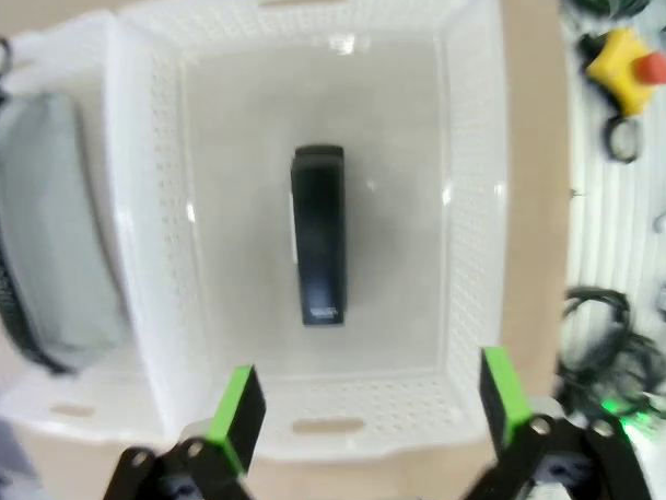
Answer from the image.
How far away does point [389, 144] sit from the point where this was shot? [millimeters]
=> Close to 264 mm.
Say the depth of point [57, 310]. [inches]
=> 9.2 in.
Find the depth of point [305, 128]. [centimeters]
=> Approximately 26.1 cm.
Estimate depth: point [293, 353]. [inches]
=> Its depth is about 11.9 in.
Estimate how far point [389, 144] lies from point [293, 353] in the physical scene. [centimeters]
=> Roughly 17.2 cm in a straight line.
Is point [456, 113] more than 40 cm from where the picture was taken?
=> no
